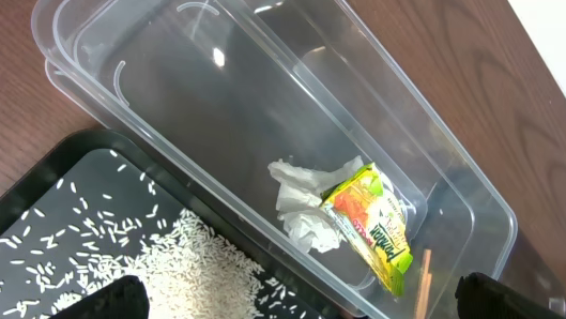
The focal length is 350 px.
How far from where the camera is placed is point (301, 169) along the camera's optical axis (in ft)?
0.927

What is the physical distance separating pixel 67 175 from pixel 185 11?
0.469 feet

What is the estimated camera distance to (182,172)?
262 millimetres

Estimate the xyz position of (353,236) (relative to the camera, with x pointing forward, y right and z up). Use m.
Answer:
(0.277, 0.057, -0.062)

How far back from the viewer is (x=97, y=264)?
23.8 centimetres

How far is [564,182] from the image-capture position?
1.568ft

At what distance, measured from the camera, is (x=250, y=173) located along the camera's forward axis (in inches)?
11.13

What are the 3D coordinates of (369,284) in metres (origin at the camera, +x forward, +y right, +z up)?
(0.321, 0.082, -0.118)

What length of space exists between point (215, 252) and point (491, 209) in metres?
0.222

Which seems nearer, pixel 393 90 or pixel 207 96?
pixel 393 90

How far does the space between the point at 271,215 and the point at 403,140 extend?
135 millimetres

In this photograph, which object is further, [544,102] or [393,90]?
[544,102]

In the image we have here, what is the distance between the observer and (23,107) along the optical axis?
228 millimetres

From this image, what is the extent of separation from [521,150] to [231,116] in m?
0.388

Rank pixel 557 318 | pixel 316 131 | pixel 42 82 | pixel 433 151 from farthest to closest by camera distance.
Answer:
pixel 316 131 → pixel 433 151 → pixel 42 82 → pixel 557 318

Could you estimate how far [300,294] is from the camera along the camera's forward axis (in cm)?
29.8

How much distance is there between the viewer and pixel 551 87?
0.467m

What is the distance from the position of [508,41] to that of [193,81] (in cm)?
40.2

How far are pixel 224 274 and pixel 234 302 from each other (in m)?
0.025

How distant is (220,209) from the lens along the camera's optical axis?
27.2cm

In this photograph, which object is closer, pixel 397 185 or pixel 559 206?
pixel 397 185

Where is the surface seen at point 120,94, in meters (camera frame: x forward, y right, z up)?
(0.246, -0.112, 0.045)

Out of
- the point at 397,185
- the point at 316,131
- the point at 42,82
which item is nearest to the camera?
the point at 42,82
